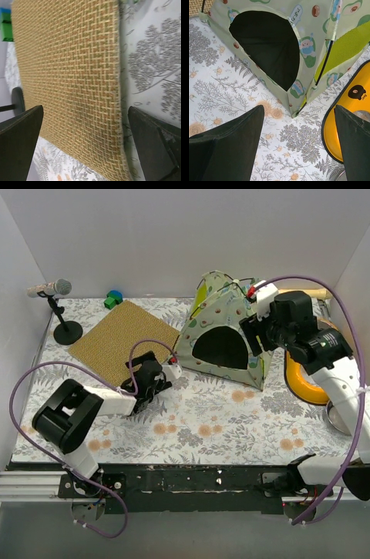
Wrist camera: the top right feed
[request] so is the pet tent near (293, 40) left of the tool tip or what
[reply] Yep
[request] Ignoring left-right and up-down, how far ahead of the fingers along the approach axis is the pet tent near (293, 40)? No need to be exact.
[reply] 0.32 metres
